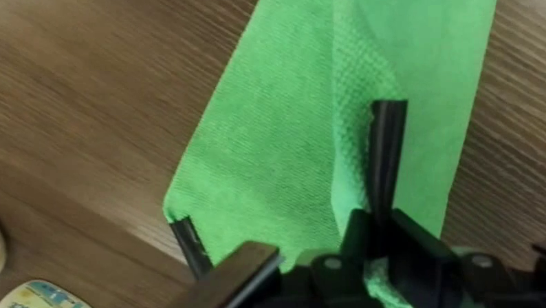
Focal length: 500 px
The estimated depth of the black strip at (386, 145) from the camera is 0.150 m.
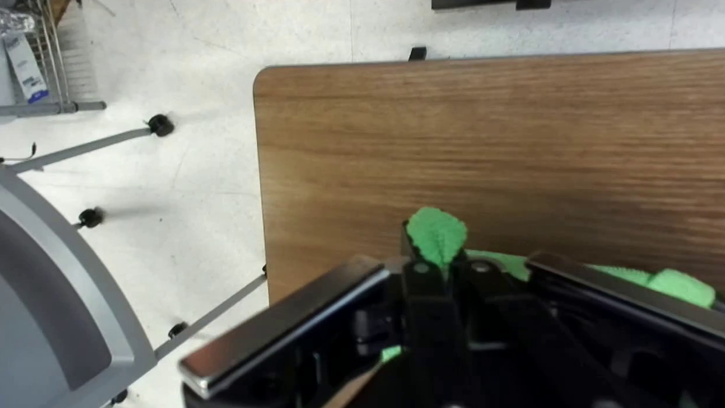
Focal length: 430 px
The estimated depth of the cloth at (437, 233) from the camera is 0.155 m.
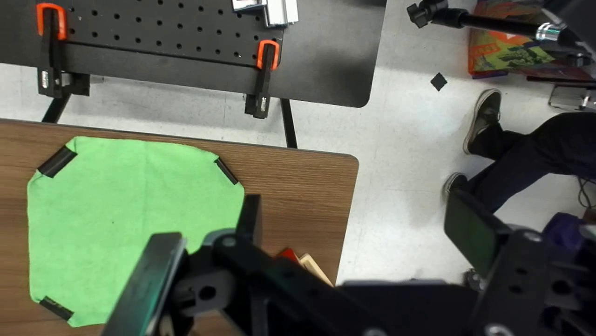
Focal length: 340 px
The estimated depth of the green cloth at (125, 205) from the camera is 0.502 m.
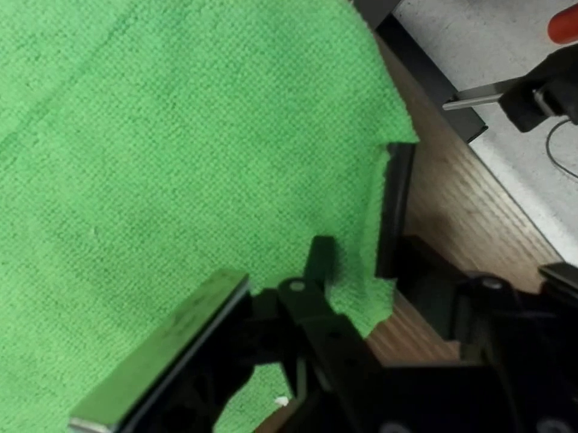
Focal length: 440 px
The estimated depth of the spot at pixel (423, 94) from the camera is 0.164 m.
